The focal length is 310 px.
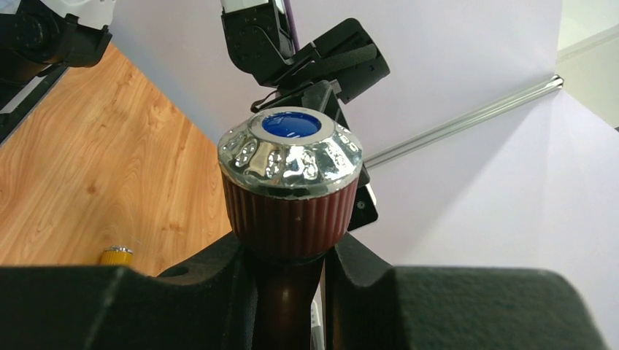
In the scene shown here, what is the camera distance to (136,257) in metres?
0.493

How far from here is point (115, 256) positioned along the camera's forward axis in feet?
1.392

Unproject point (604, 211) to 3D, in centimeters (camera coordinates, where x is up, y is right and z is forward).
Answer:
(-8.4, 64.2, 67.2)

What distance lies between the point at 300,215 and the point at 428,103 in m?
0.941

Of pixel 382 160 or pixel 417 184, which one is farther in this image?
pixel 382 160

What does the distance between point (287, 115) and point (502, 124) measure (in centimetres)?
102.6

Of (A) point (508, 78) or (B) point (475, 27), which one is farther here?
(A) point (508, 78)

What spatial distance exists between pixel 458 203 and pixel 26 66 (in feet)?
2.980

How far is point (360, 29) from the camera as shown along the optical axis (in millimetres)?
309

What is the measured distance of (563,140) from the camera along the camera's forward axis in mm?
805

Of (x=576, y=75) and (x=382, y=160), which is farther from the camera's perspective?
(x=576, y=75)

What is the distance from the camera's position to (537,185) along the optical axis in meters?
0.769

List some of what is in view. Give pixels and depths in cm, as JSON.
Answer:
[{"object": "ribbed knob", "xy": [290, 182], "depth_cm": 7.0}]

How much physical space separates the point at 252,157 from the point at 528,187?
2.965 feet

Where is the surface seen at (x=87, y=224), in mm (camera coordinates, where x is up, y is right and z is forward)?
(-73, -311, 443)

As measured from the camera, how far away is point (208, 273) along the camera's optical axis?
0.073 meters

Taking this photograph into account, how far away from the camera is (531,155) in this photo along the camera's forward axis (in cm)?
82.2

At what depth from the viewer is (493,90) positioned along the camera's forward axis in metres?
0.912
